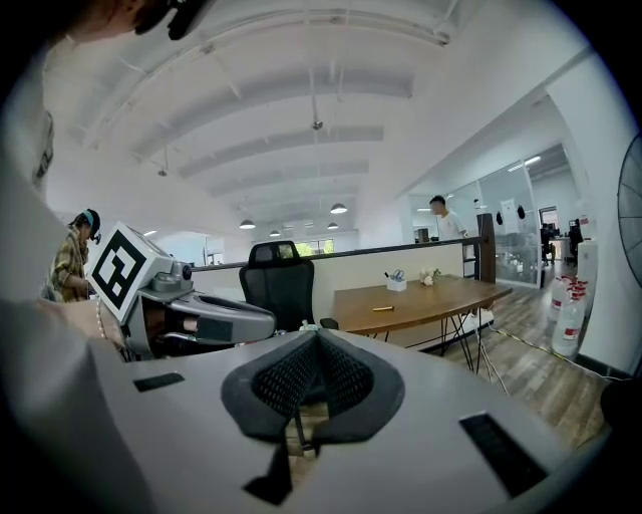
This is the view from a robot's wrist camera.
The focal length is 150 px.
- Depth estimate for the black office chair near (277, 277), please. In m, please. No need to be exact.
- Roughly 1.01 m from the viewpoint.
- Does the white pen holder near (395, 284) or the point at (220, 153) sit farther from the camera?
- The point at (220, 153) is more distant.
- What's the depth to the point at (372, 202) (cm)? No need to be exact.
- 454 cm from the camera.
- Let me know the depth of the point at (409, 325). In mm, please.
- I'd estimate 515 mm.
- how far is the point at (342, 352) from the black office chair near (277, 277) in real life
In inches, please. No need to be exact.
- 39 in
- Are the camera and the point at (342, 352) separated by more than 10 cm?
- no
